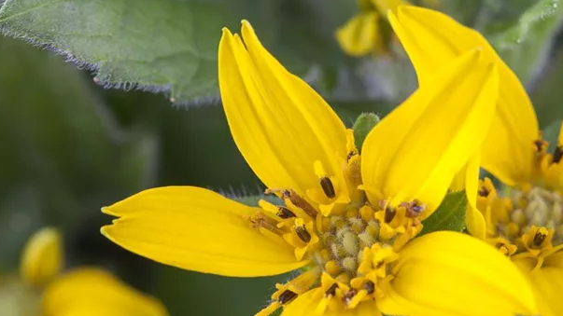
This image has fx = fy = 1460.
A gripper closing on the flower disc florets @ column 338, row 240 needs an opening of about 1.3cm.
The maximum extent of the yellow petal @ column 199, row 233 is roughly 1.7cm.
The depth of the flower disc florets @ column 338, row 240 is 12.4cm.
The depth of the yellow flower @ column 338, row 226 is 12.5cm.
